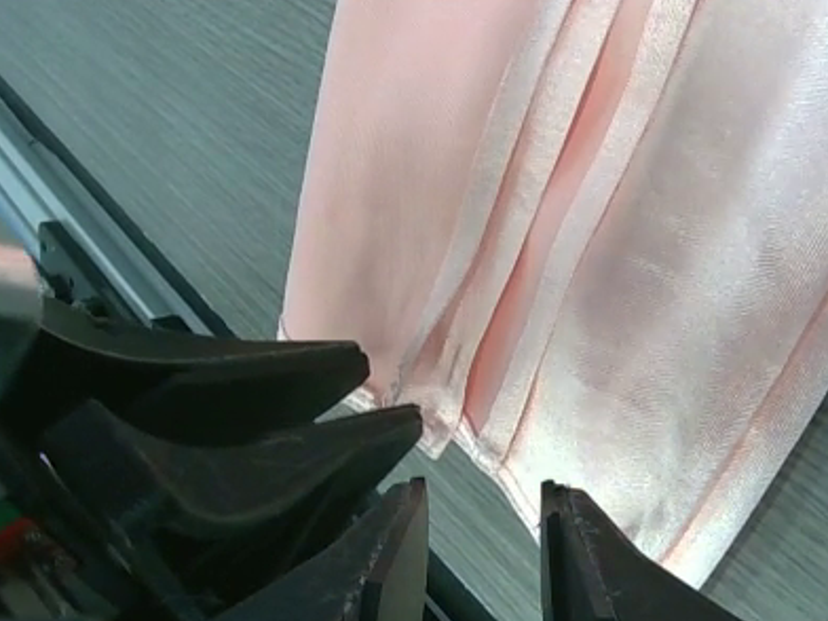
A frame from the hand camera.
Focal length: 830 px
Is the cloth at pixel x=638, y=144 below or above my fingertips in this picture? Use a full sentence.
In the picture, the cloth at pixel x=638, y=144 is above the fingertips.

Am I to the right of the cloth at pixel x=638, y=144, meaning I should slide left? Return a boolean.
false

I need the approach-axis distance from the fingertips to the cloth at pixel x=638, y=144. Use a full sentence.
Measured along the approach axis, the fingertips are short of the cloth at pixel x=638, y=144 by 73 millimeters.

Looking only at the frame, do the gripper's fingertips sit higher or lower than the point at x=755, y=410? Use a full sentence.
In the frame, the gripper's fingertips appear lower than the point at x=755, y=410.

